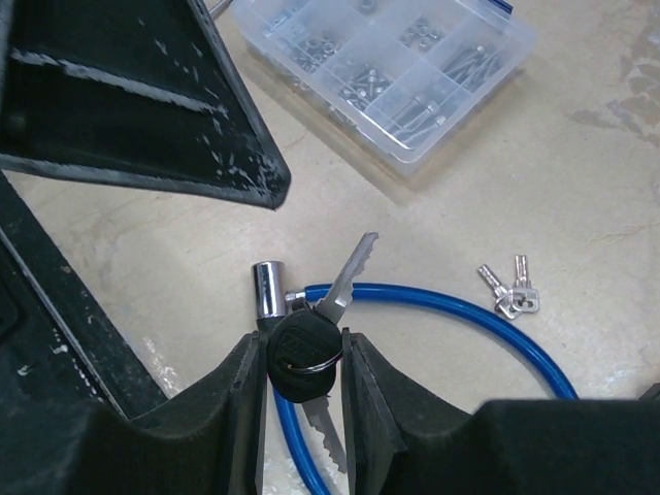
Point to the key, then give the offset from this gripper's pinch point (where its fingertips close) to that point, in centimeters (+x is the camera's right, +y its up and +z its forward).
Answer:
[300, 361], offset (-0.1, -0.7, -1.2)

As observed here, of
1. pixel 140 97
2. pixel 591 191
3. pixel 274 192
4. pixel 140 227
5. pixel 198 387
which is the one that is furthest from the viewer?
pixel 140 227

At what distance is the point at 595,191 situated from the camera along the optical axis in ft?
1.079

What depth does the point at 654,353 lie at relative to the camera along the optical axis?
0.293m

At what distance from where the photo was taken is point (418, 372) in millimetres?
303

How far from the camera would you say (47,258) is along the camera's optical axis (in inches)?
14.11

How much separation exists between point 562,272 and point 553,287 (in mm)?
12

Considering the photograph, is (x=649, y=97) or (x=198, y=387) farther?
(x=649, y=97)

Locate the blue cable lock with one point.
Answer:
(444,309)

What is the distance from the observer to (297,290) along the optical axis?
32.1cm

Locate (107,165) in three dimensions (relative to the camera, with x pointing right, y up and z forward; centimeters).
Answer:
(-5.5, 2.0, 10.8)

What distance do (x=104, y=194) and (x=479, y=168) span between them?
30.4 centimetres

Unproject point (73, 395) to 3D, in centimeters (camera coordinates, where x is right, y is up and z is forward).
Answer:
(-18.8, -10.9, 31.7)

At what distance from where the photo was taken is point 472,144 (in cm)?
34.9

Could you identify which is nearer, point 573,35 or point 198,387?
point 198,387

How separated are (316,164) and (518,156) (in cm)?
15.3

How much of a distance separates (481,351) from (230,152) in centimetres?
23.8

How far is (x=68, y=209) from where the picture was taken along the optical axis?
14.49 inches

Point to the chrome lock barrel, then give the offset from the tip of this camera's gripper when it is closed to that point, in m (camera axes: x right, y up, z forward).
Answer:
[267, 291], offset (-0.035, -0.002, 0.158)

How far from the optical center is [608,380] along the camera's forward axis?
291mm
